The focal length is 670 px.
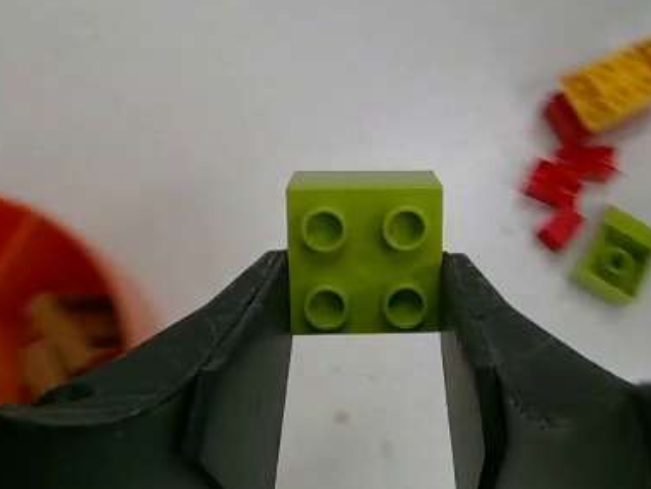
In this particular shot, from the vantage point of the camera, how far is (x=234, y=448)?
0.10m

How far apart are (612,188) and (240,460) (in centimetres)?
31.9

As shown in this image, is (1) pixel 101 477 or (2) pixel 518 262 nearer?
(1) pixel 101 477

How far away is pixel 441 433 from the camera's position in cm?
33.0

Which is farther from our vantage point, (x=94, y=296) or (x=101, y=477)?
(x=94, y=296)

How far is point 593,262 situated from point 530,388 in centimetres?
28.5

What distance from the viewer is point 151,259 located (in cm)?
35.2

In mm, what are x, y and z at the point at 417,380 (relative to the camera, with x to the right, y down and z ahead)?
(47, 67, 336)

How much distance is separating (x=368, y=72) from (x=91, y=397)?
32.5cm

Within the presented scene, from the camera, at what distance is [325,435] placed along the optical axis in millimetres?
331

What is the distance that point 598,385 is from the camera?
0.243 feet

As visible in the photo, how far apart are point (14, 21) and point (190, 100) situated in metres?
0.11

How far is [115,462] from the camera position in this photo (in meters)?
0.06

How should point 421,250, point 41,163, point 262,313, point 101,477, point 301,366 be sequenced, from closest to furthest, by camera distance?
point 101,477 < point 262,313 < point 421,250 < point 301,366 < point 41,163

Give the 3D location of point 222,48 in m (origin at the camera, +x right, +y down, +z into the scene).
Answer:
(-0.058, -0.112, 0.380)

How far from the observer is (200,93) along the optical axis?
14.70 inches

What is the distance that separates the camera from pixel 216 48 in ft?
1.25

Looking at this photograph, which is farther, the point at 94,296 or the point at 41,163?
the point at 41,163

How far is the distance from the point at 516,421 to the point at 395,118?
32.0 centimetres

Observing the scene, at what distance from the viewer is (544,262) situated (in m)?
0.35

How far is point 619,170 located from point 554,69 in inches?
2.77

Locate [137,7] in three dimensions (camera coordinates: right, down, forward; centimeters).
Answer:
(-10.8, -13.6, 38.6)

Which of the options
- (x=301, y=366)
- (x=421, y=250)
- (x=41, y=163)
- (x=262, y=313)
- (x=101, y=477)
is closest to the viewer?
(x=101, y=477)
